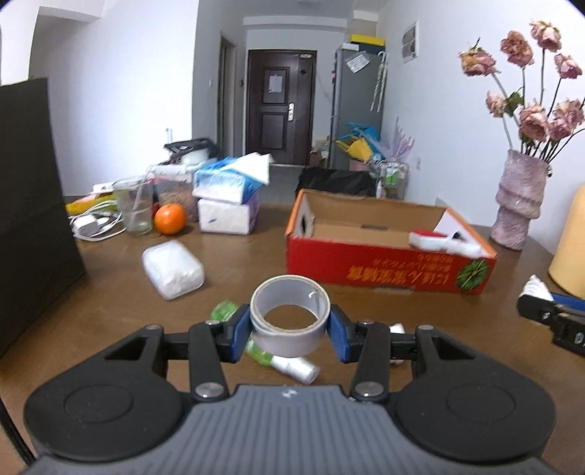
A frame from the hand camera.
**What distance separates the spot at (180,135) from the camera in m?**
It's about 2.497 meters away.

**I want to know how far the spot at (344,379) is from the camera. Give it in m.**
Approximately 0.244 meters.

**What's the straight distance from the spot at (204,241) over to the spot at (398,355) in m?**
Approximately 0.444 meters.

**How far off is the spot at (285,168) from whoever took this picture in m?**
About 4.472 meters.

